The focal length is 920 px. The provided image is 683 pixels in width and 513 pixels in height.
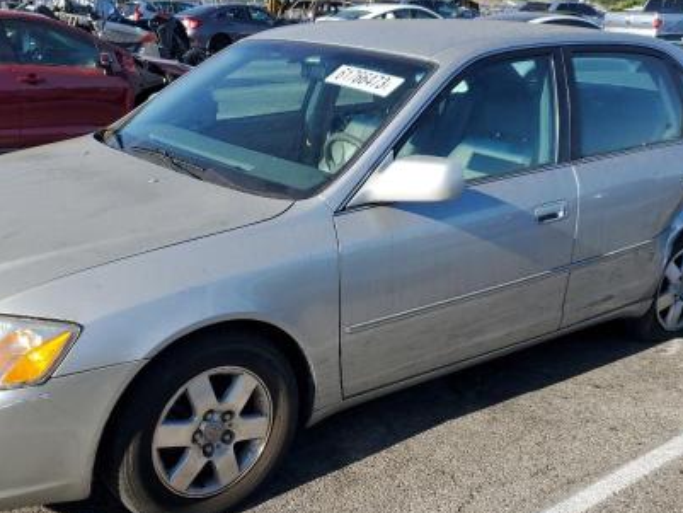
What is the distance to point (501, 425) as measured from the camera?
383cm

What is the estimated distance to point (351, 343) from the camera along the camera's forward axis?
10.6 feet

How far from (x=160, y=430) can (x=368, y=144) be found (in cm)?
127

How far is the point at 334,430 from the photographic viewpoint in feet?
12.2

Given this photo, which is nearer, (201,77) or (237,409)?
(237,409)

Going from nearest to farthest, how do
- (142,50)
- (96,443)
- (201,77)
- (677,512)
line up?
1. (96,443)
2. (677,512)
3. (201,77)
4. (142,50)

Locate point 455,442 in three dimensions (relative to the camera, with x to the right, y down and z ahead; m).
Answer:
(0.45, 0.74, 3.66)

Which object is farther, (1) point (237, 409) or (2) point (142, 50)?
(2) point (142, 50)

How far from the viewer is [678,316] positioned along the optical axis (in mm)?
4810

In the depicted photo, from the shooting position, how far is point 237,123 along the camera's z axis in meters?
3.87

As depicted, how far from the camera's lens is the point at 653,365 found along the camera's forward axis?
4.53m

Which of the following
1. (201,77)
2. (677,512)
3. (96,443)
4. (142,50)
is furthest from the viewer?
(142,50)

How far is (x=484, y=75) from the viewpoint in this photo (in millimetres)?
3767

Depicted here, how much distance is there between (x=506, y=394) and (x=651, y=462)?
73cm

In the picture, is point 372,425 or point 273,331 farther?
point 372,425

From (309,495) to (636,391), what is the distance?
178cm

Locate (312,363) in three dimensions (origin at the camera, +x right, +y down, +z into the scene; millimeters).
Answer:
(-99, 367, 3127)

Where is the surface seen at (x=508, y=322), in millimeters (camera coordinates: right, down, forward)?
(684, 274, 3802)

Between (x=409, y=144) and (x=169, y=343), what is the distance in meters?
1.24

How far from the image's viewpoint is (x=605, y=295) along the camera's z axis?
4.25m

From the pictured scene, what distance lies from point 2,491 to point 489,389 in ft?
7.54

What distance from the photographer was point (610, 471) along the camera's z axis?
138 inches

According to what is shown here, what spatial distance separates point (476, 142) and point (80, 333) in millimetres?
1830
